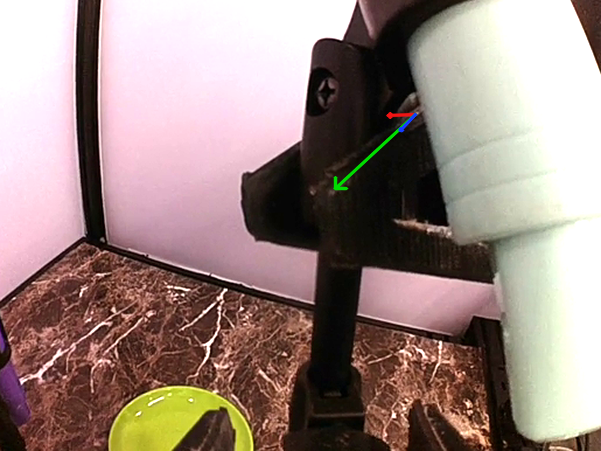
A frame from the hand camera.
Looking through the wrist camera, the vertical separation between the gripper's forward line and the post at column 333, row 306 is 1 in up.
